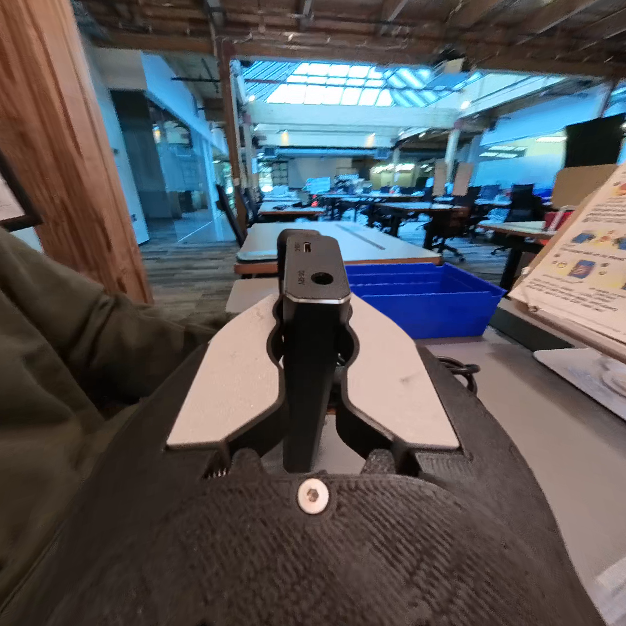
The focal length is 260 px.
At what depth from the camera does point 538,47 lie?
459.1 cm

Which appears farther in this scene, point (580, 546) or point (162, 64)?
point (162, 64)

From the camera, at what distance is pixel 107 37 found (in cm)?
376.0

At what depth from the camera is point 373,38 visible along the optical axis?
4316 millimetres

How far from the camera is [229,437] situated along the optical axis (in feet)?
0.210

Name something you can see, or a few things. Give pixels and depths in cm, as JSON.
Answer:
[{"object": "illustrated instruction sheet", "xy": [582, 271], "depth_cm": 38.2}]

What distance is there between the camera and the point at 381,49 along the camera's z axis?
4.426 m

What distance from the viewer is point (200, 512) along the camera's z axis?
0.048 metres

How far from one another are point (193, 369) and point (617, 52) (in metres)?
8.505

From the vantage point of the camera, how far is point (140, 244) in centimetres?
485.5

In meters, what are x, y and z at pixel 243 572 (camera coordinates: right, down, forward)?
(-0.011, 0.041, 0.041)

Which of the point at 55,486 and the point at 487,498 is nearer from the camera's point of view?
the point at 487,498

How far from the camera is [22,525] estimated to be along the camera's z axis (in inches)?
7.48

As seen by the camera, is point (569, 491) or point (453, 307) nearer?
point (569, 491)

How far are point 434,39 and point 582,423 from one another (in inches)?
252.99

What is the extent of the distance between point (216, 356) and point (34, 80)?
92.7cm

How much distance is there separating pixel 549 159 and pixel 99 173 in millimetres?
7031

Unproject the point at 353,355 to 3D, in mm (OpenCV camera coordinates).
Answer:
(14, 15, 90)
